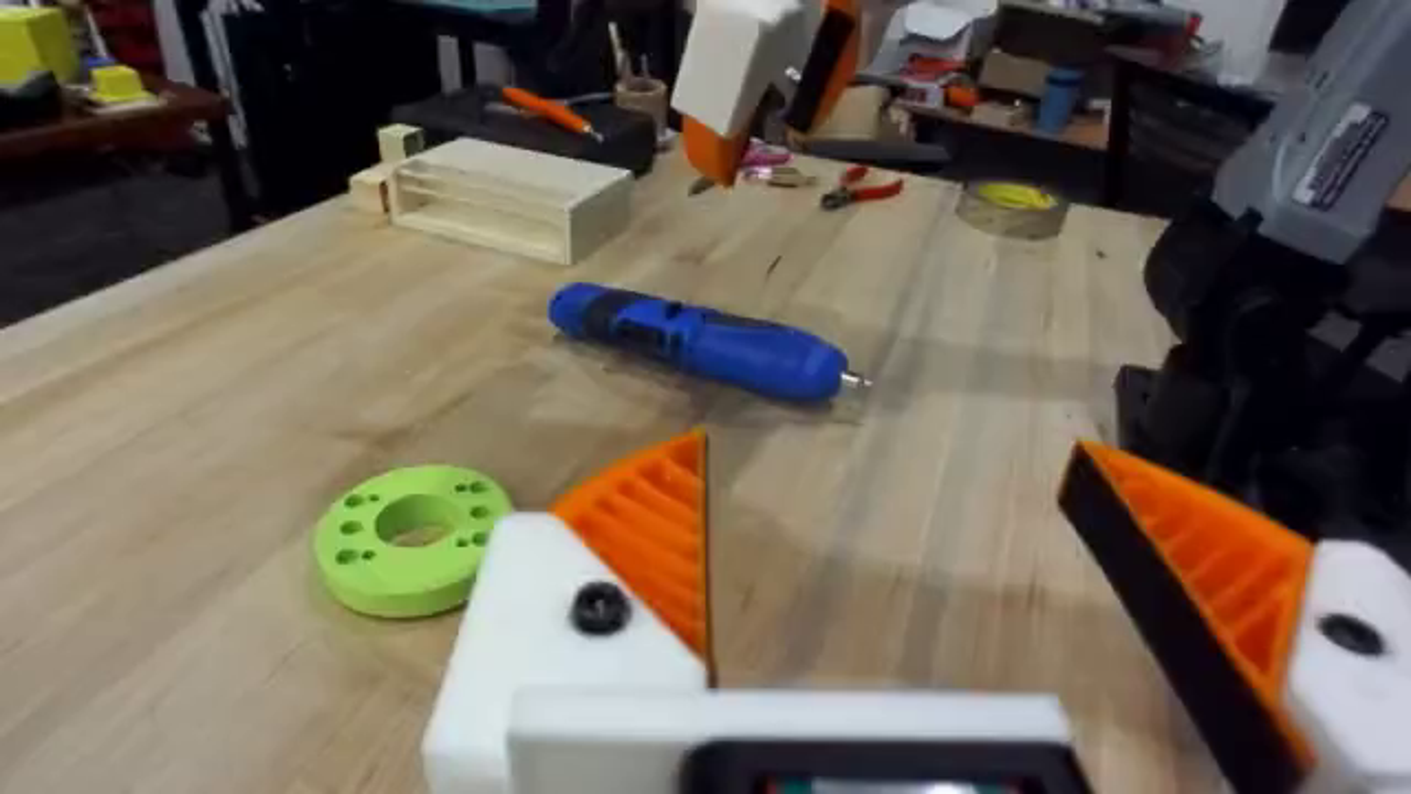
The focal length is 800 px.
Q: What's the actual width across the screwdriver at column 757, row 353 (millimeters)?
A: 43
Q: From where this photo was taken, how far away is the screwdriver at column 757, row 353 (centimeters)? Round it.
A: 50
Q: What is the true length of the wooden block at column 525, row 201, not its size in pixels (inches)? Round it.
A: 8
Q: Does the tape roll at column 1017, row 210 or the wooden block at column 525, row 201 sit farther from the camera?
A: tape roll
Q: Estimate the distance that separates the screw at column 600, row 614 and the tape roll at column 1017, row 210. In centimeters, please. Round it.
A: 76
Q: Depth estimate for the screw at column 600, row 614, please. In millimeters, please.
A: 129
